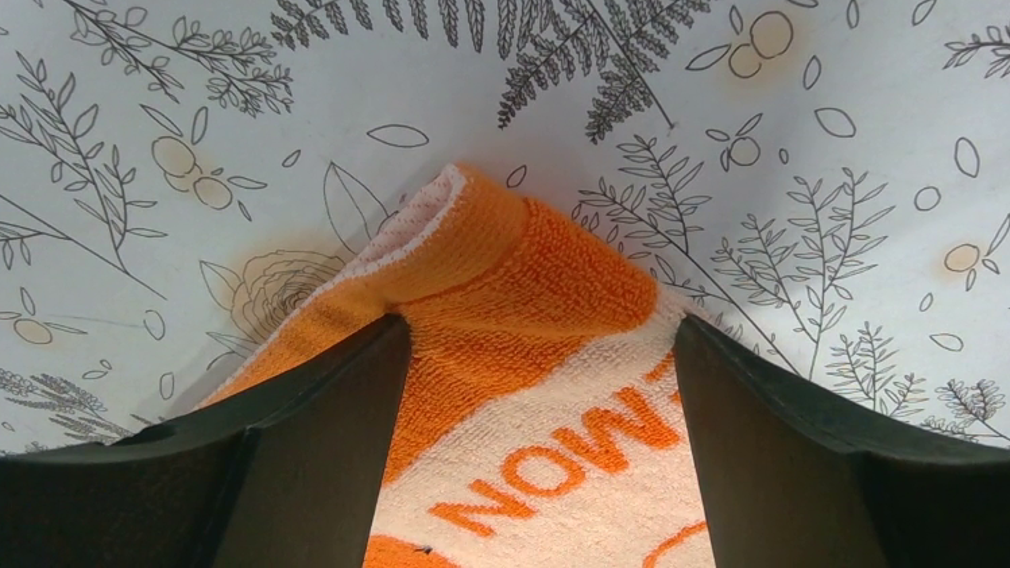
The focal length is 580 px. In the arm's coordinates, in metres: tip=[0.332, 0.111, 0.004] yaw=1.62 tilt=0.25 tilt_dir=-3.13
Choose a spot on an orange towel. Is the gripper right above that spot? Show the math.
Orange towel: at (538, 476)
Where the gripper would land: (541, 325)
Gap right in the image ≈ -0.001 m
Gap up in the image ≈ -0.054 m
Image right, in the arm's axes = (cos(yaw), sin(yaw)) = (cos(1.62), sin(1.62)) = (-0.049, 0.999)
Image up, in the arm's axes = (-sin(yaw), cos(yaw)) = (-0.999, -0.049)
Move = gap right × image right + gap up × image up = -0.001 × (-0.049, 0.999) + (-0.054) × (-0.999, -0.049) = (0.054, 0.002) m
Target = tip + move = (0.332, 0.111) + (0.054, 0.002) = (0.386, 0.113) m
Distance to move = √(0.054² + 0.002²) = 0.054 m
Lined up (within 0.02 m)? 0.054 ≥ 0.02, so no
